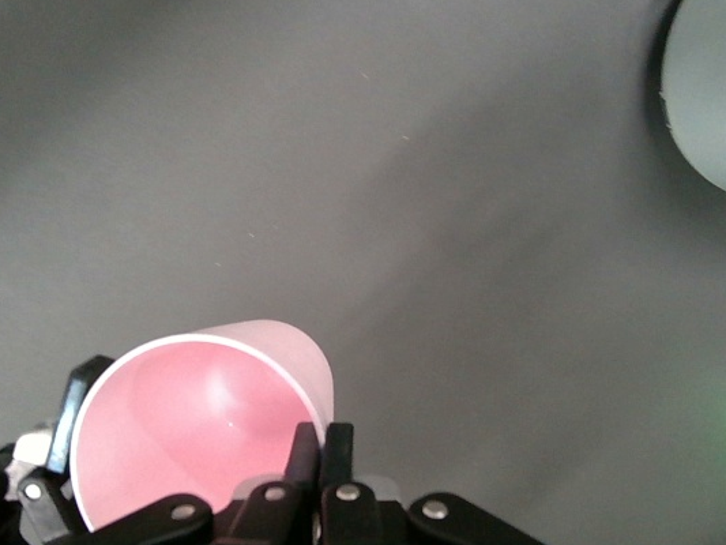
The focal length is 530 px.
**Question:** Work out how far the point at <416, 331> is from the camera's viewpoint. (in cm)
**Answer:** It's roughly 52.7 centimeters from the lens.

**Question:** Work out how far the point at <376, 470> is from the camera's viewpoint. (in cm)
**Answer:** It's roughly 57.3 centimeters from the lens.

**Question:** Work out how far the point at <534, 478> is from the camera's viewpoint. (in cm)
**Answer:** It's roughly 59.9 centimeters from the lens.

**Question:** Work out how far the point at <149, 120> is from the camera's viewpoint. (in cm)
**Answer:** It's roughly 44.1 centimeters from the lens.

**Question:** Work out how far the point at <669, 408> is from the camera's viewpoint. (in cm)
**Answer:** It's roughly 58.8 centimeters from the lens.

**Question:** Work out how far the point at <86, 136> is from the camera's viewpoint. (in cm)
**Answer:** It's roughly 43.9 centimeters from the lens.

